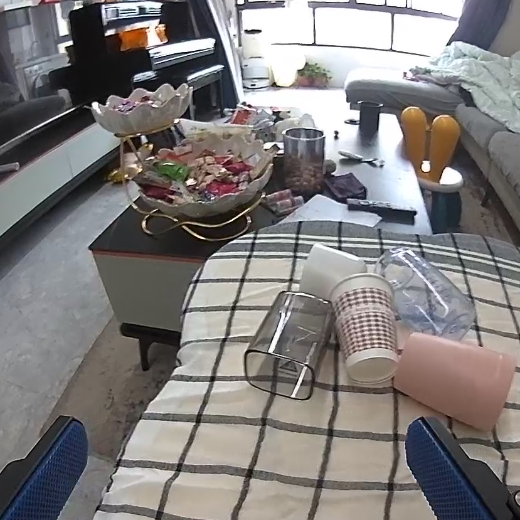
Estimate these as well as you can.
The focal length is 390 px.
Quick question, how long is the paper cup at (360, 298), in cm? -> 11.0 cm
Quick check: how far is the pink cup at (465, 381) from the paper cup at (360, 298), in cm? -> 12.9 cm
Quick one: depth of the white cup at (325, 267), in cm? -> 40.3 cm
What's the distance to the pink cup at (465, 381) from the camera position, in cm? -> 28.9 cm
